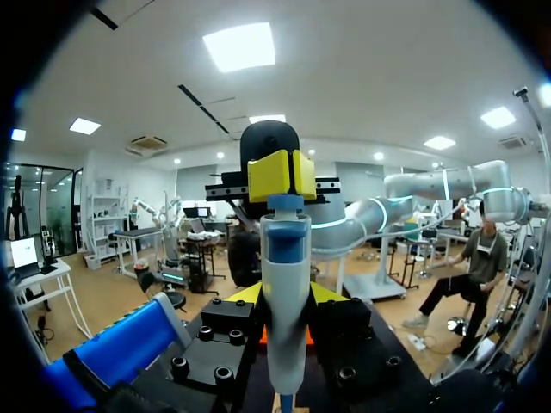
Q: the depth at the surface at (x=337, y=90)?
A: roughly 187.8 cm
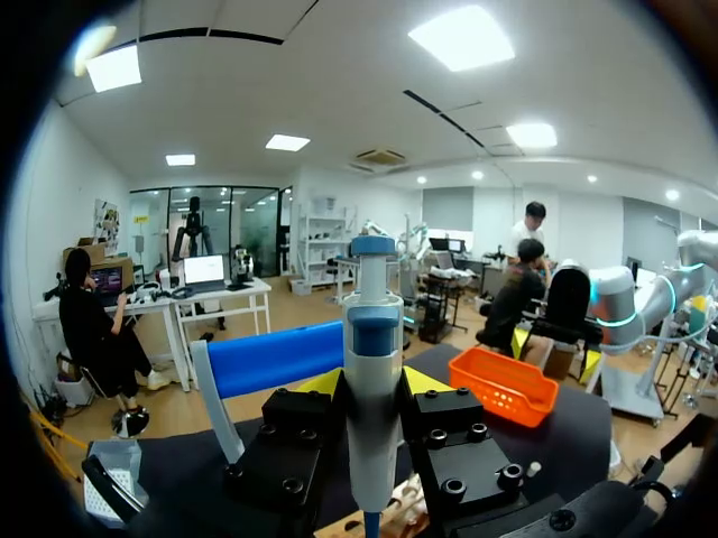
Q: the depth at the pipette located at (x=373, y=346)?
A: roughly 8.4 cm
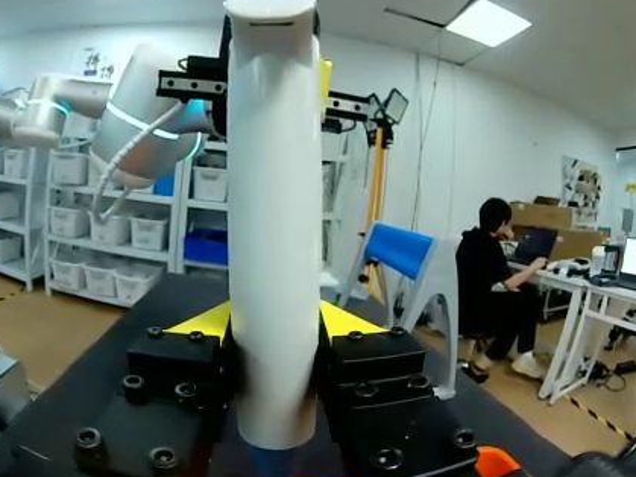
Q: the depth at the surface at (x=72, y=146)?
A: roughly 208.0 cm
